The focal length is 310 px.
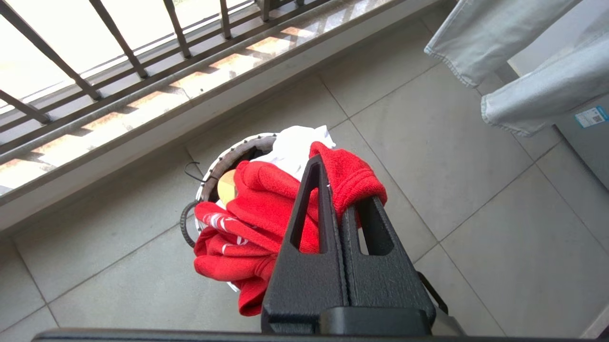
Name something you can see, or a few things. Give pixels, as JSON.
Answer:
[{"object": "garment", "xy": [266, 213]}, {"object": "laundry basket", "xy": [224, 162]}]

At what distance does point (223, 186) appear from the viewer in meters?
0.716
